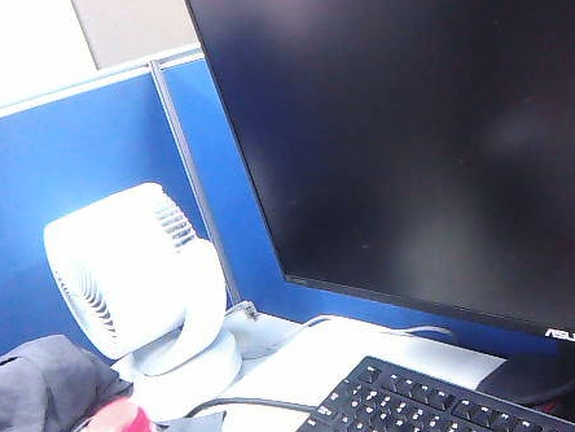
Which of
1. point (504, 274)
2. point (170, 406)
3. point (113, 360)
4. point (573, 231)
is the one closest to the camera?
point (573, 231)

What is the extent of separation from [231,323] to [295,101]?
1.944 ft

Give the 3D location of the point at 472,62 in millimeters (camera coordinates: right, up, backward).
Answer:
(116, 96, -369)

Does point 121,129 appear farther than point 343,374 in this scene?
Yes

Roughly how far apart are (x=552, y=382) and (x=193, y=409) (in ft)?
1.31

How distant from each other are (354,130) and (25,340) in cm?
60.5

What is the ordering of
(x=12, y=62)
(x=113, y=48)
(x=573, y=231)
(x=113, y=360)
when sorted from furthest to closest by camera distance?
(x=113, y=48) → (x=12, y=62) → (x=113, y=360) → (x=573, y=231)

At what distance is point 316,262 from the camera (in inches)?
23.11

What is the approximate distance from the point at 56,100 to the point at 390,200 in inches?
23.21

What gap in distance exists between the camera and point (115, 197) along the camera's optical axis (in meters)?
0.78

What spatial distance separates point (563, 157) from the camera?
353 millimetres

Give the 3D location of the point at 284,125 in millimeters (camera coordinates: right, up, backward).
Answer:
(-3, 81, -528)

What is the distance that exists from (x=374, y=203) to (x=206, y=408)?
0.36m

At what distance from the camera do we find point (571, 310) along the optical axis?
399 mm

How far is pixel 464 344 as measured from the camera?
684 mm

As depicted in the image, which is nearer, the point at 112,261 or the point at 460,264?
the point at 460,264

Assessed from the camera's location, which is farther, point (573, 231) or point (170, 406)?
point (170, 406)

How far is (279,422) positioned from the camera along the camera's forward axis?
25.02 inches

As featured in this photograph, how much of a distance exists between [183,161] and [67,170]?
0.20m

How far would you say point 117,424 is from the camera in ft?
0.98

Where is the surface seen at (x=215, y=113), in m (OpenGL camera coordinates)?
(-0.107, 0.153, -0.881)

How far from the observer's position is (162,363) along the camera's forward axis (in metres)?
0.79

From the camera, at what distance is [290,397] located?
671 millimetres
